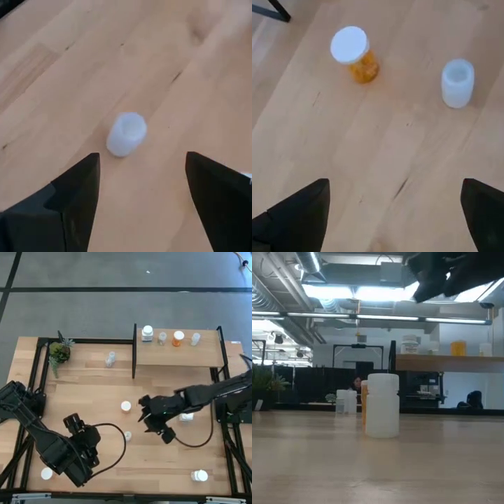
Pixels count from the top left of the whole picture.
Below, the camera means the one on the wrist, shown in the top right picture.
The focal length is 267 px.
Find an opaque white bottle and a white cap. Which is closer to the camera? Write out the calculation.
Opaque white bottle: pixel (457, 83), depth ≈ 26.5 cm
White cap: pixel (354, 56), depth ≈ 30.0 cm
Comparison: 26.5 < 30.0
Closer to the camera: opaque white bottle
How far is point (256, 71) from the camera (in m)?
0.423
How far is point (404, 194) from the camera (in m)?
0.317
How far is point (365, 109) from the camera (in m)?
0.355
